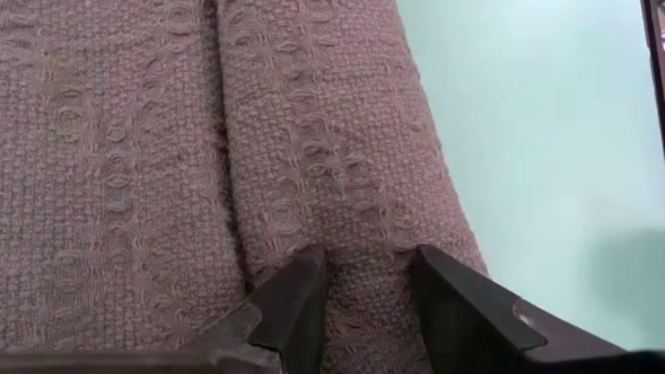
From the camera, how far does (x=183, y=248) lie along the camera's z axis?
10.8 cm

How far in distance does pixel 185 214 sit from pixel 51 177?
34 millimetres

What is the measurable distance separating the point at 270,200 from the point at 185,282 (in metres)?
0.029

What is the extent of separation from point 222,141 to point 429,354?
7.7 centimetres

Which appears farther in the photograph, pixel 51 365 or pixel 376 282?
pixel 376 282

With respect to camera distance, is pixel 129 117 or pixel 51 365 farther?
pixel 129 117

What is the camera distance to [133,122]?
114 mm

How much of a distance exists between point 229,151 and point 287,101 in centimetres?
2.1

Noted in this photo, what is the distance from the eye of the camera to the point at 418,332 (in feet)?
0.329

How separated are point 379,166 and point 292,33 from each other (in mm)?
44

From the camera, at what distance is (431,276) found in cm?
8.9

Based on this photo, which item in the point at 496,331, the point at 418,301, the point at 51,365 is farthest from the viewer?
the point at 418,301

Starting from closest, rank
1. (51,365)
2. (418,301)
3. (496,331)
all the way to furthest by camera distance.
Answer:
(51,365), (496,331), (418,301)

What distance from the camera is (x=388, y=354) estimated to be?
0.326 ft

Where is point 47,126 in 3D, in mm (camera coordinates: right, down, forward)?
(-73, -16, 108)

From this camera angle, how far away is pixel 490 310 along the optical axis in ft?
0.227

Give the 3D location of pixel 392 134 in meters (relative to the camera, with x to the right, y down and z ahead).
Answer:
(0.016, -0.014, 0.113)

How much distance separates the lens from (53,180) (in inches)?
4.13

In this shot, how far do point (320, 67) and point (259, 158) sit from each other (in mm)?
30

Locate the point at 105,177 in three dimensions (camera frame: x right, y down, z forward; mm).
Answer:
(-58, -2, 108)

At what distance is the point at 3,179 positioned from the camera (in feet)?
0.334

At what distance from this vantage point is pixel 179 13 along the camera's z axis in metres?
0.126
